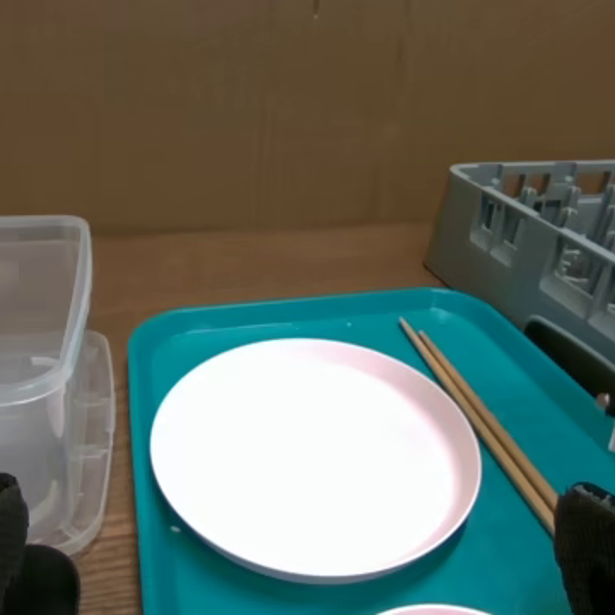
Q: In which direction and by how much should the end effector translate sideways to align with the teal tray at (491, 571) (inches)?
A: right by 3.9 inches
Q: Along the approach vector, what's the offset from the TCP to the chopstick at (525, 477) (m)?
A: 0.177 metres
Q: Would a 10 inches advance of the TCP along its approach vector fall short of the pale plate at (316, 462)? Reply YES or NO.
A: NO
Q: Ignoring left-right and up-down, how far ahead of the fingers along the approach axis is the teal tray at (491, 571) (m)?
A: 0.118 metres
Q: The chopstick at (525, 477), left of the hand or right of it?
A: right
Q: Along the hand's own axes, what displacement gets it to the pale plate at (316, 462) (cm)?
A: right by 1.4 centimetres / down by 15.0 centimetres / forward by 18.1 centimetres
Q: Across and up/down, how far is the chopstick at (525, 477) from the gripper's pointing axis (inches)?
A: right by 5.4 inches / down by 6.2 inches
